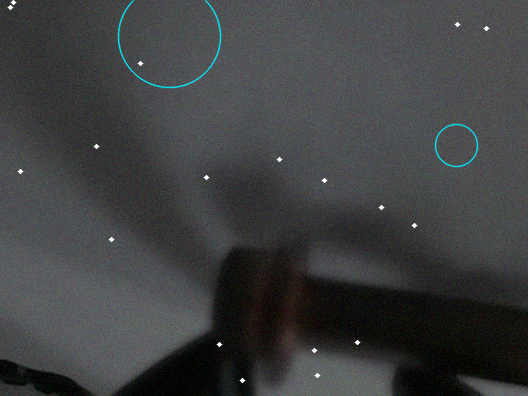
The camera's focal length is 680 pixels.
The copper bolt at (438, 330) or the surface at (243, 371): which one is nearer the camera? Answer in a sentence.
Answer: Of the copper bolt at (438, 330) and the surface at (243, 371), the camera is closer to the copper bolt at (438, 330).
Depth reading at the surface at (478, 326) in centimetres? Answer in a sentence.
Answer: Seen from the camera, the surface at (478, 326) lies at a depth of 9.7 centimetres.
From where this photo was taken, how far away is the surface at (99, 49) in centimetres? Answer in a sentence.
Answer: The camera is separated from the surface at (99, 49) by 8.8 centimetres.
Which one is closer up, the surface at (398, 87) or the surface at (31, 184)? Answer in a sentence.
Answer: Looking at the surface at (398, 87) and the surface at (31, 184), the camera sits closer to the surface at (398, 87).
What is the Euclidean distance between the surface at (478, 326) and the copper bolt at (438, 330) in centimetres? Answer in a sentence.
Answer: The distance from the surface at (478, 326) to the copper bolt at (438, 330) is 0.6 centimetres.
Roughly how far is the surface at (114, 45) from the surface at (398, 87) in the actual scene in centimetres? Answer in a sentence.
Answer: Going straight from the surface at (114, 45) to the surface at (398, 87) covers 3.6 centimetres.
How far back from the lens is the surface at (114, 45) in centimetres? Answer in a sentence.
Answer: The surface at (114, 45) lies at roughly 8.6 centimetres from the camera.
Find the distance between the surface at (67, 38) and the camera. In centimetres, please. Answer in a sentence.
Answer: The range from the camera to the surface at (67, 38) is 8.8 centimetres.
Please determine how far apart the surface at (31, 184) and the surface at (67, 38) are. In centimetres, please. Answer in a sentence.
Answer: The estimated distance from the surface at (67, 38) to the surface at (31, 184) is 4.3 centimetres.
